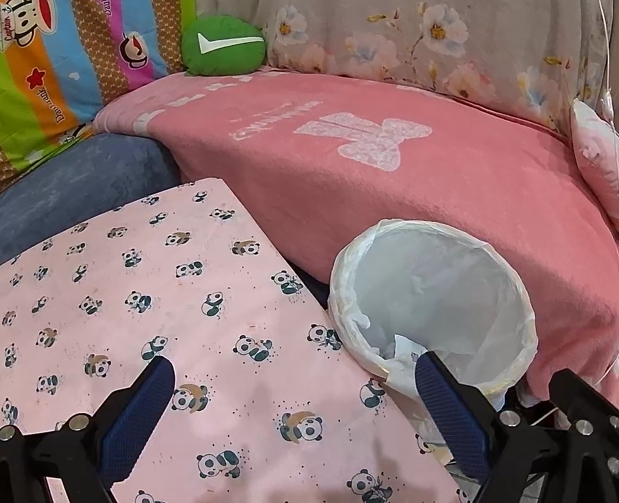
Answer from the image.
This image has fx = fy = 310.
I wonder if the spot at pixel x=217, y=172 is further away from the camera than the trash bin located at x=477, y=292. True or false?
True.
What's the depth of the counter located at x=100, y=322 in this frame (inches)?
Roughly 11.0 inches.
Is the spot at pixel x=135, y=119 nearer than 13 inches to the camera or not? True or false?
False.
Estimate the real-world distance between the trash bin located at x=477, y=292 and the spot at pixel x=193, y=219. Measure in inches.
Roughly 16.5 inches.
